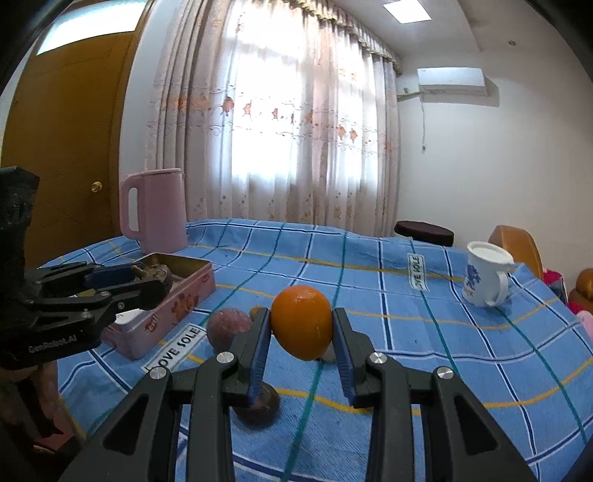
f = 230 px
<question>Which is at less depth: the tin box at (174, 300) or the spot at pixel (424, 81)? Reply in plain English.</question>
<answer>Should be the tin box at (174, 300).</answer>
<question>The spot at pixel (455, 127) — depth? Roughly is fine. Reply in plain English.</question>
<answer>It's about 170 cm away.</answer>
<question>Check whether the distance from the camera to the orange at (301, 326) is below 30 cm.</question>
<answer>Yes.</answer>
<question>In this image, which is closer: the spot at pixel (447, 212) or the spot at pixel (474, 276)? Reply in plain English.</question>
<answer>The spot at pixel (474, 276) sits closer.</answer>
